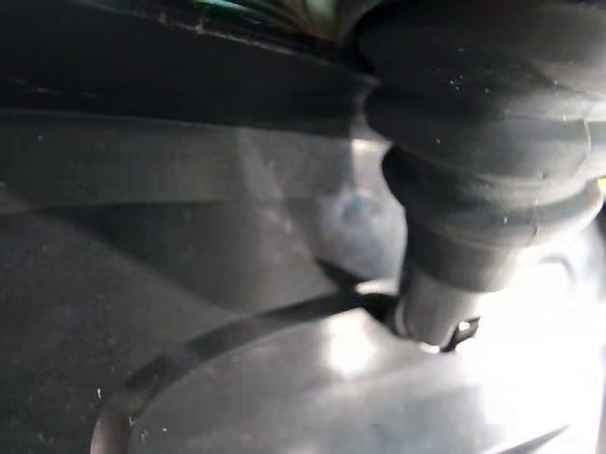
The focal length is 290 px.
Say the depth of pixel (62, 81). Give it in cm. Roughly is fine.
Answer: approx. 9 cm
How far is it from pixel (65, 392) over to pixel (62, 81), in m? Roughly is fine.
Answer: approx. 0.12 m
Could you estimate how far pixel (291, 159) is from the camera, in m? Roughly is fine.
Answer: approx. 0.15 m
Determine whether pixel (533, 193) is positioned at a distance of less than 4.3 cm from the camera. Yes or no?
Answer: no
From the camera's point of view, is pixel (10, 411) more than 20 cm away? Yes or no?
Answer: no
